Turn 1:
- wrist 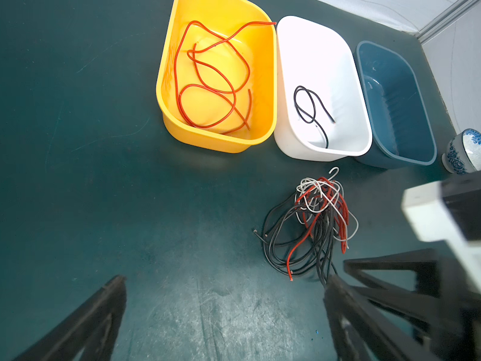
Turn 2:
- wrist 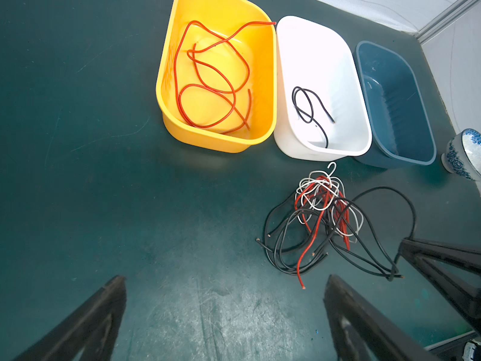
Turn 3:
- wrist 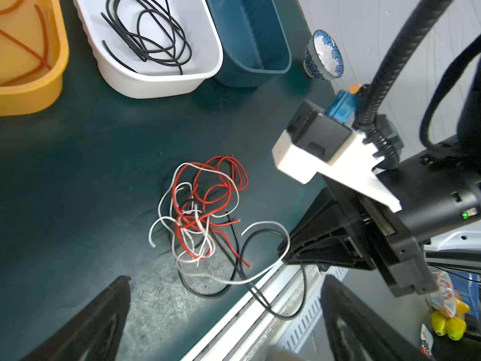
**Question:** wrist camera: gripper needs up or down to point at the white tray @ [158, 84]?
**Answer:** up

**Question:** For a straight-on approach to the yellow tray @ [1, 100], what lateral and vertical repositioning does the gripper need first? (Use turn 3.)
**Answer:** 18.0 cm to the left; 6.4 cm up

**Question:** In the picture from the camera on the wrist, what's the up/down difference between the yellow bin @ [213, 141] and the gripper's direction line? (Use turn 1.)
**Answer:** 0.5 cm up

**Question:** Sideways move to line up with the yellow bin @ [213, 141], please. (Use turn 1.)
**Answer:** 1.1 cm to the left

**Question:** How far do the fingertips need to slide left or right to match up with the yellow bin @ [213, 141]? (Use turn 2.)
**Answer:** 1.1 cm to the left

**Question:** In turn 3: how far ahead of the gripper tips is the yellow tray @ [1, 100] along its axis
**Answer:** 11.3 cm

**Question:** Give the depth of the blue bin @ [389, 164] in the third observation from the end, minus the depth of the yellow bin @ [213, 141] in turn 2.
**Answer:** 10.9 cm

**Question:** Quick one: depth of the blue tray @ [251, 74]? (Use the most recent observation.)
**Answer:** 32.4 cm

